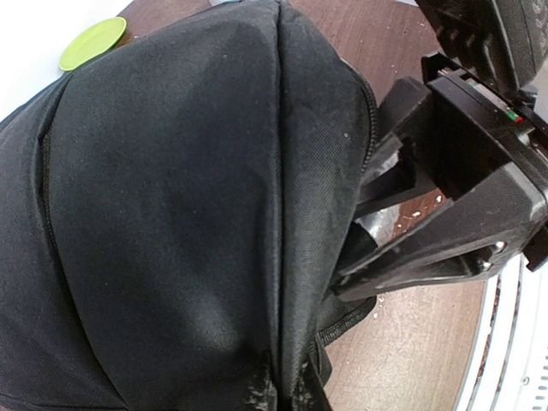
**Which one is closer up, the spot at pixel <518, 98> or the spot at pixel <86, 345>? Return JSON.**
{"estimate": "spot at pixel <518, 98>"}

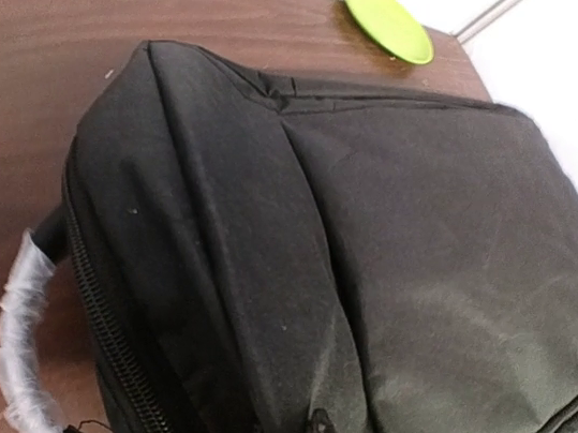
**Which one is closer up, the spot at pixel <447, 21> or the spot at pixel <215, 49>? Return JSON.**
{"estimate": "spot at pixel <215, 49>"}

